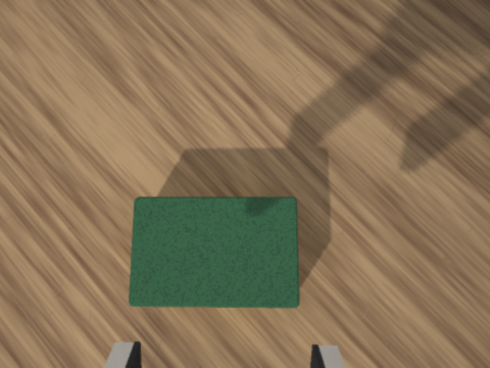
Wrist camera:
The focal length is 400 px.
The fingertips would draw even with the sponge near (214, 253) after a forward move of 7 cm.
